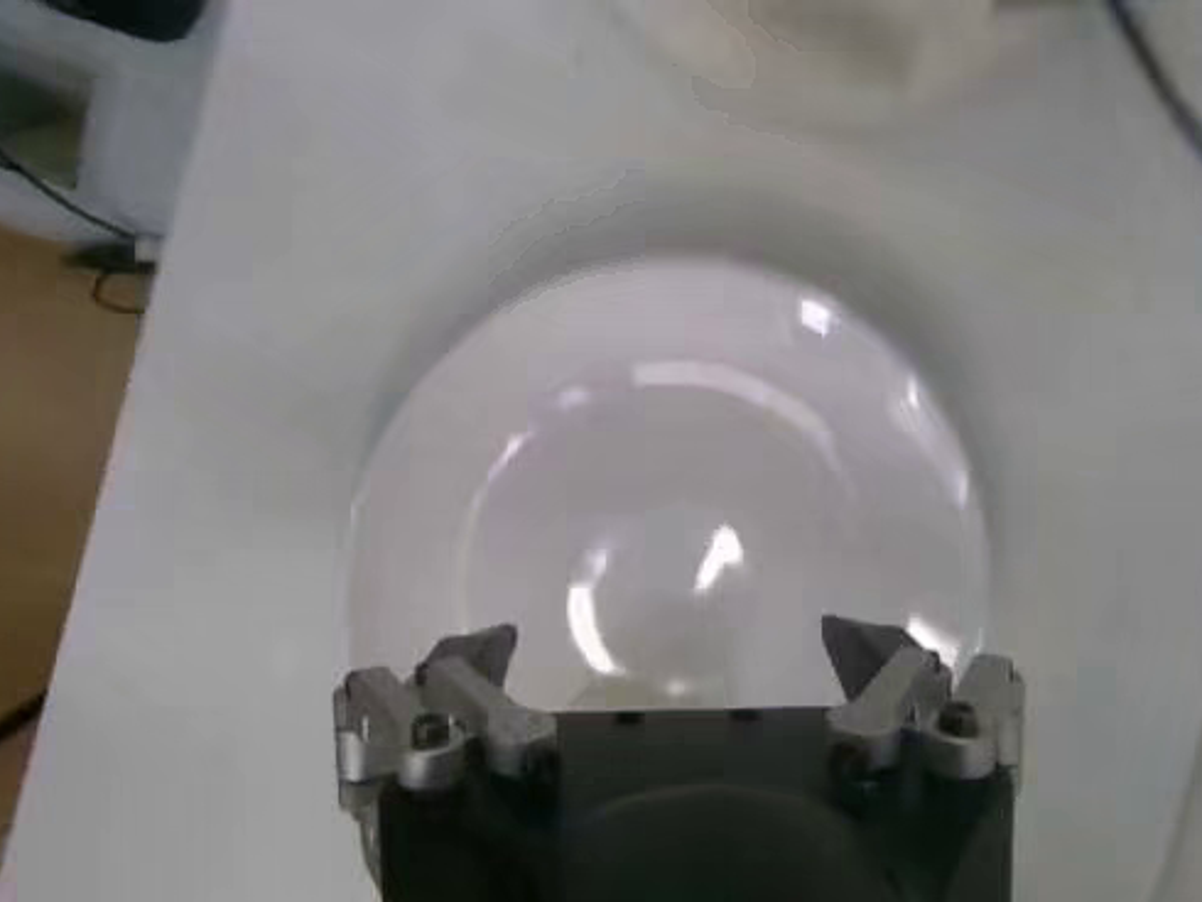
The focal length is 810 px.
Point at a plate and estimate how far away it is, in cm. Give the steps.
Location: (670, 464)
Opposite edges: (358, 488), (969, 477)
Size in pixels = √((969 − 358)² + (488 − 477)²) = 611 px
Real size ≈ 29.8 cm
Depth = focal length × real size / size in pixels = 810 × 29.8 / 611 = 39.5 cm
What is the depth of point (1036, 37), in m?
0.43
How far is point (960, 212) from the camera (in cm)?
42.9
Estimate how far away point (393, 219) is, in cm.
38.9
